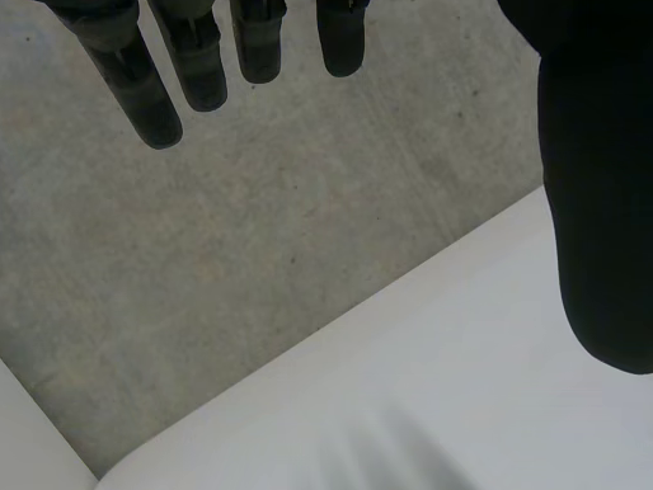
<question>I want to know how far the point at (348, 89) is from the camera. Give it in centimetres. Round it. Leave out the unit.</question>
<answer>68</answer>
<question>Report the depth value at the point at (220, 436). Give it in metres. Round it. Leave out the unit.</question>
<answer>0.53</answer>
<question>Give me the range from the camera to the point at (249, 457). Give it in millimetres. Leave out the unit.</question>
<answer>444</answer>
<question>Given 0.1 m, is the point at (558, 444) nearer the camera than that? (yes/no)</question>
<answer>No</answer>
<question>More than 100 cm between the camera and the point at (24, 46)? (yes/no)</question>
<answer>No</answer>
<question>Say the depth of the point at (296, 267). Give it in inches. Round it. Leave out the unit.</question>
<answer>27</answer>
